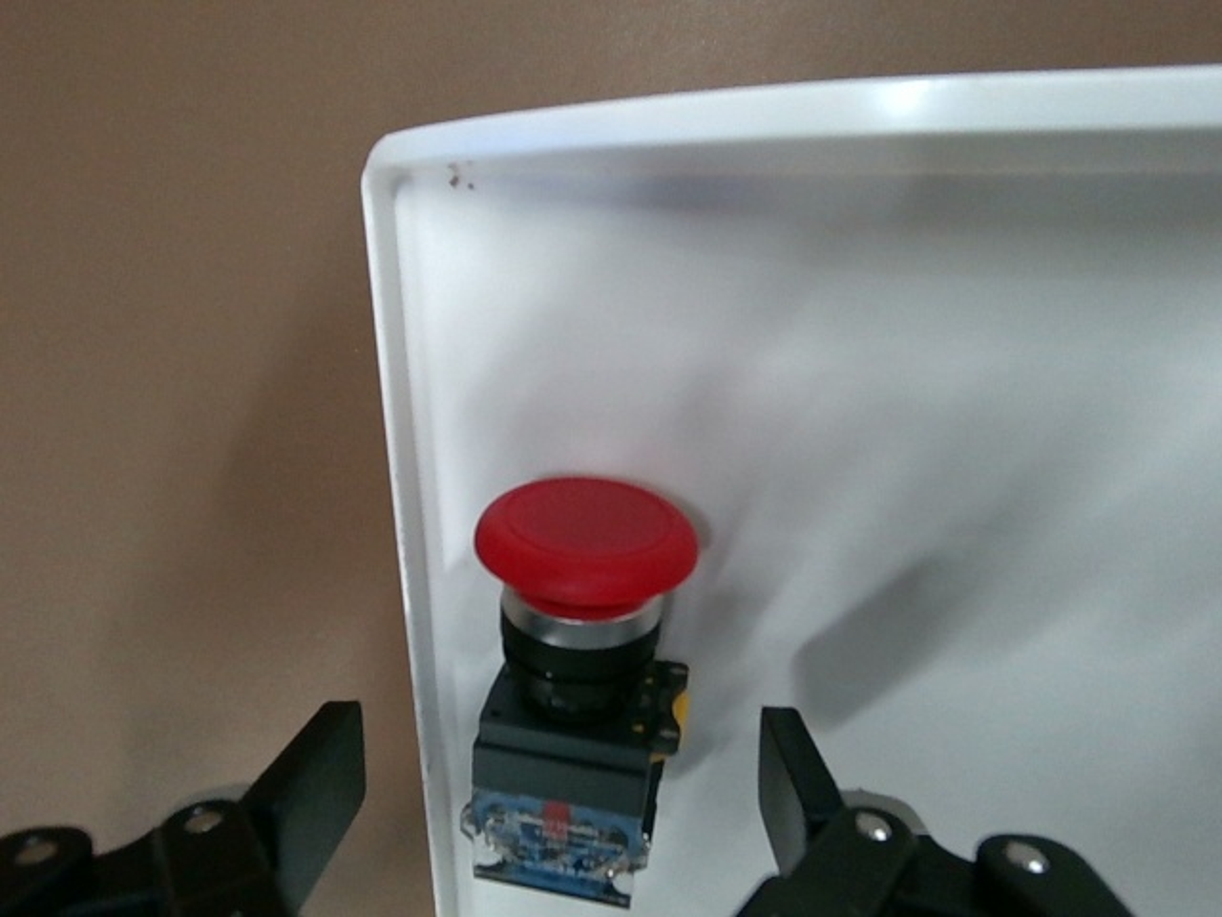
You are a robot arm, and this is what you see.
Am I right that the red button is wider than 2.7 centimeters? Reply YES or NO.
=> YES
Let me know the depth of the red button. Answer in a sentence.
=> The depth of the red button is 16.9 centimeters.
